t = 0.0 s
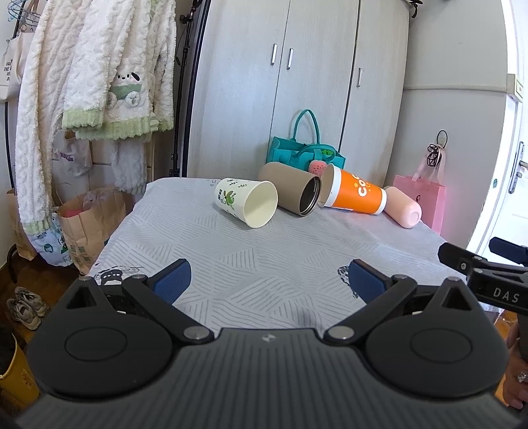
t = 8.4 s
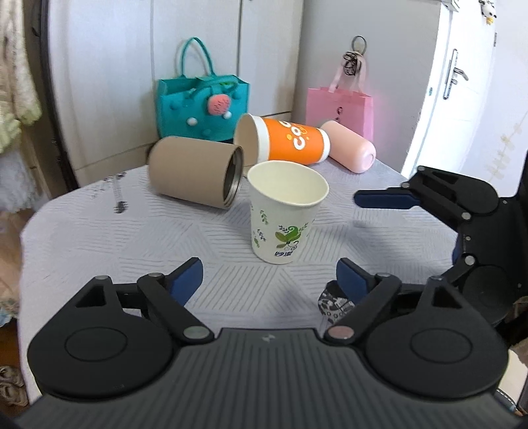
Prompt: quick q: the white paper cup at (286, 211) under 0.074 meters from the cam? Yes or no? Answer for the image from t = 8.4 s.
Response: no

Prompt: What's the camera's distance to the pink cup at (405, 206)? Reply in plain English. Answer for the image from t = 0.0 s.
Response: From where the picture was taken, the pink cup at (405, 206) is about 0.45 meters away.

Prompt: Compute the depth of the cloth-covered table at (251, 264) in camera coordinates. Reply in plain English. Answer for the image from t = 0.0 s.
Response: The image puts the cloth-covered table at (251, 264) at a depth of 0.27 meters.

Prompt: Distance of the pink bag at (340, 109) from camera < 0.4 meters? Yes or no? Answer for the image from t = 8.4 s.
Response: no

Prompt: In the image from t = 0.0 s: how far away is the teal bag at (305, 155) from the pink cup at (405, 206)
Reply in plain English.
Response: A straight line from the pink cup at (405, 206) to the teal bag at (305, 155) would be 0.50 meters long.

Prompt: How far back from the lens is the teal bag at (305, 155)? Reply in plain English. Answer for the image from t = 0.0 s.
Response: The teal bag at (305, 155) has a depth from the camera of 0.89 meters.

